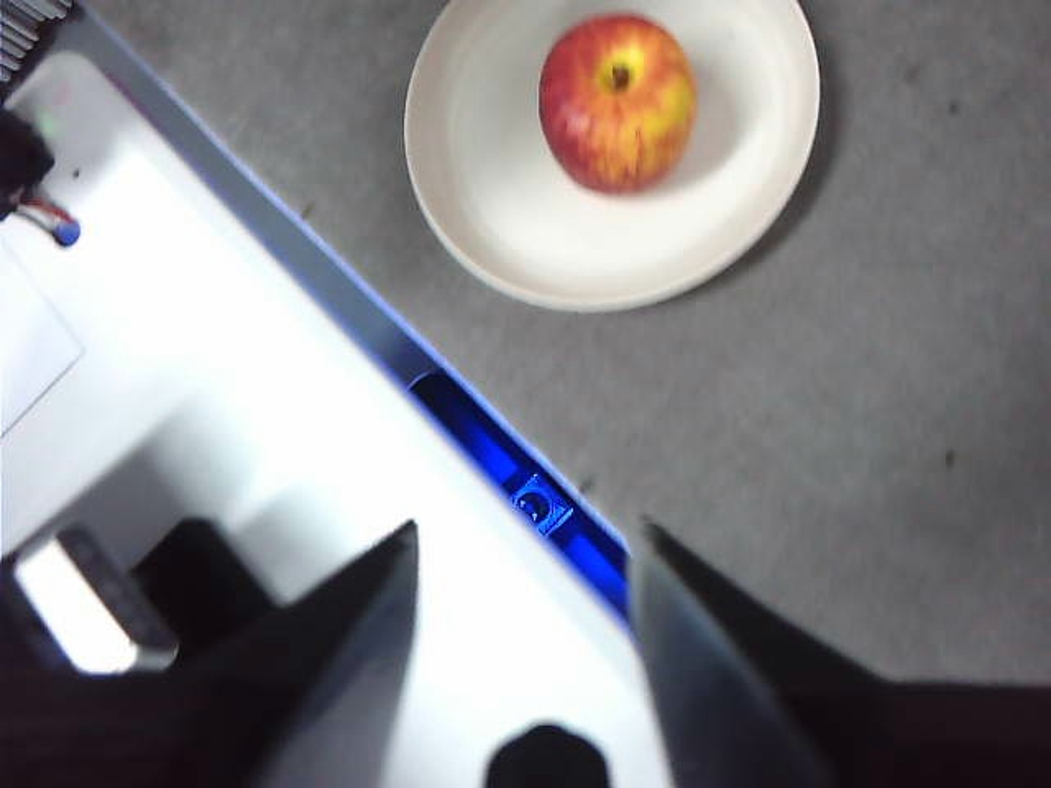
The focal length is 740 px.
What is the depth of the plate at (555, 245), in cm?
35.5
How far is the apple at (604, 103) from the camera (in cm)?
31.8
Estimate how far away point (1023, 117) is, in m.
0.34
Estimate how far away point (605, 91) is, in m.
0.31
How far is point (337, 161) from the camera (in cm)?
41.0
